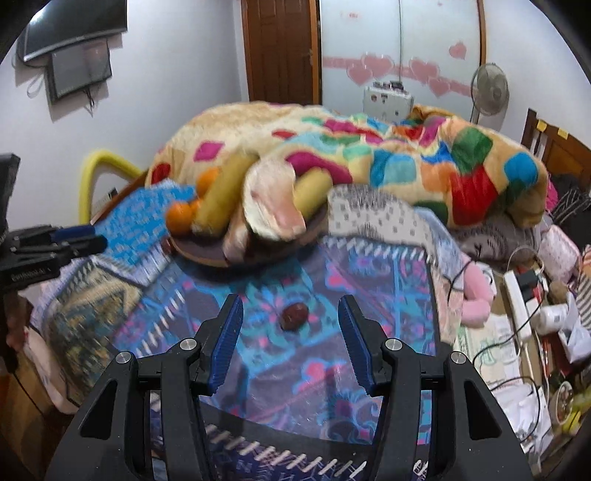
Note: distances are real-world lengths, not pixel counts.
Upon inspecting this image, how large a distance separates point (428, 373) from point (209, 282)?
0.19 meters

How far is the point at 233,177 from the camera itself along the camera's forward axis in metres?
0.23

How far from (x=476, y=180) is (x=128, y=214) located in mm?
745

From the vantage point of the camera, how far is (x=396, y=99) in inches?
48.11

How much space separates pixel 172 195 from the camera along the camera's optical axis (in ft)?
1.16

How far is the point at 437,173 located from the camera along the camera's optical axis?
44.3 cm

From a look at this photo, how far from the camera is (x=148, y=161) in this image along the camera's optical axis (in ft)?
4.26

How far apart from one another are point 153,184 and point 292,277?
68.9 centimetres

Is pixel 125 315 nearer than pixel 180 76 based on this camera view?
Yes

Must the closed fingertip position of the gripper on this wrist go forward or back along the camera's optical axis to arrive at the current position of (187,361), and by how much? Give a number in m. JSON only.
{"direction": "back", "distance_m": 0.064}

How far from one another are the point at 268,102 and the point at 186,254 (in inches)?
107.57

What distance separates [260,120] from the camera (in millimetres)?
766

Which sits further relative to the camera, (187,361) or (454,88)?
(454,88)

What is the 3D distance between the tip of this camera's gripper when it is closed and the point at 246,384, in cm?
6.7

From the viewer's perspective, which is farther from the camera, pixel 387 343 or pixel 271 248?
pixel 271 248

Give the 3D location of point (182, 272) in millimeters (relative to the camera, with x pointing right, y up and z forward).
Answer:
(-112, -28, 220)

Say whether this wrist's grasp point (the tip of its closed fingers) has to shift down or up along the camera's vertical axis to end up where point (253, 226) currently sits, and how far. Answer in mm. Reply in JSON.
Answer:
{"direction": "up", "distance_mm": 51}

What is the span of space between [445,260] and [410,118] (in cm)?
89.1

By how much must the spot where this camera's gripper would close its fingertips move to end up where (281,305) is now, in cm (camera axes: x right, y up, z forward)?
(-0.7, -1.4, 5.8)

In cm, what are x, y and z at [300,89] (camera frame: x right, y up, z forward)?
(12.7, 174.4, 213.5)

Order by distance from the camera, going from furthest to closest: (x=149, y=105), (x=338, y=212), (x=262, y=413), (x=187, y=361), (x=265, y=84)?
1. (x=265, y=84)
2. (x=149, y=105)
3. (x=338, y=212)
4. (x=262, y=413)
5. (x=187, y=361)

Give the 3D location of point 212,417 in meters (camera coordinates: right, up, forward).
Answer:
(-0.051, -0.114, 0.113)

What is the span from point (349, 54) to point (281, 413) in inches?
84.87

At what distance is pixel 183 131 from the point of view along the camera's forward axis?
0.68 meters

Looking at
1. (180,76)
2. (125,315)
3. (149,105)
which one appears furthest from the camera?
(180,76)

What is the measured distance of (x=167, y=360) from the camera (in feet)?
0.20

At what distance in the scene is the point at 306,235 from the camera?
0.715ft
